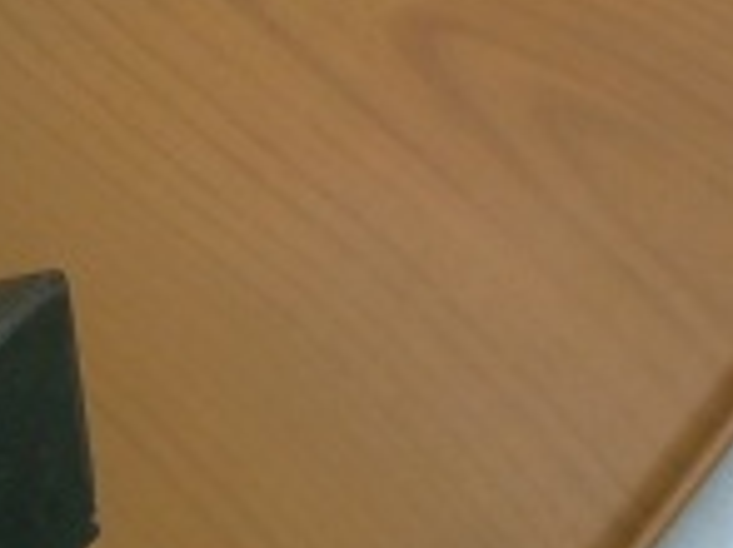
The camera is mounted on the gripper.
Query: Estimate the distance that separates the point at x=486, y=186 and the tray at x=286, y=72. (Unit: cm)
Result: 5.4 centimeters
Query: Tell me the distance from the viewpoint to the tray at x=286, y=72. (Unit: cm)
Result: 23.9 centimeters
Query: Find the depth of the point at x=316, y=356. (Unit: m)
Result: 0.205 meters
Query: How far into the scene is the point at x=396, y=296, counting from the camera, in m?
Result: 0.208 meters
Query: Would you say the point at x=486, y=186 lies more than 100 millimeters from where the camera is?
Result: yes
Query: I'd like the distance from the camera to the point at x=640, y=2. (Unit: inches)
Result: 9.1 inches
